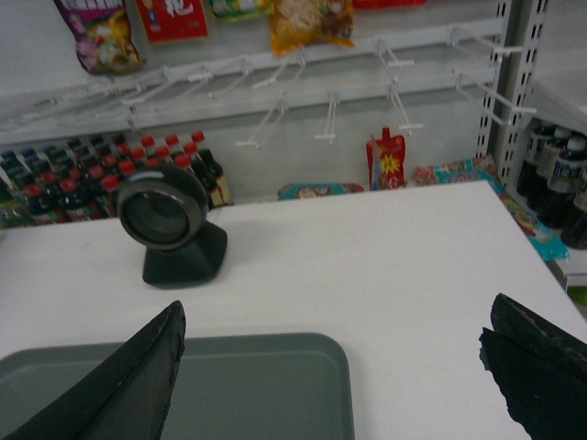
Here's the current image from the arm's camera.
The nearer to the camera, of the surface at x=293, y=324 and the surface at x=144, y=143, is the surface at x=293, y=324.
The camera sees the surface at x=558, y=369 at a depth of 75 millimeters.
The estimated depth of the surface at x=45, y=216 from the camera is 836 millimeters.
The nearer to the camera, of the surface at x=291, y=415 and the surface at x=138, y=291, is the surface at x=291, y=415.
